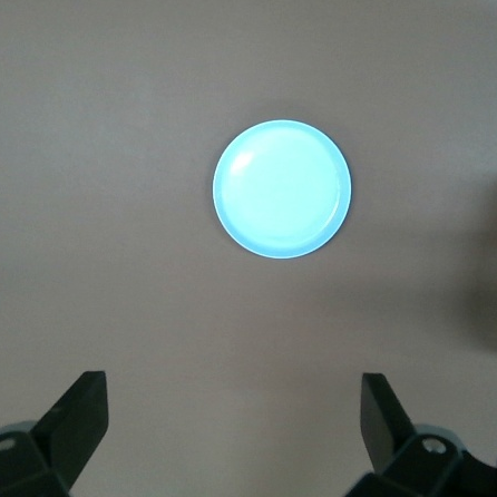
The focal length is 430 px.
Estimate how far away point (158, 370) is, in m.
0.644
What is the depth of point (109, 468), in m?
0.668
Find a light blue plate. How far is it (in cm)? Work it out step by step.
Position in the image: (281, 182)
Endpoints: (213, 189), (350, 189)
Apparent span = 350 - 213 = 137 px
Actual span ≈ 18.6 cm
Depth = focal length · actual span / apparent span = 430 · 18.6 / 137 = 58.4 cm
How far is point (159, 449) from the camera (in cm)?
65.9
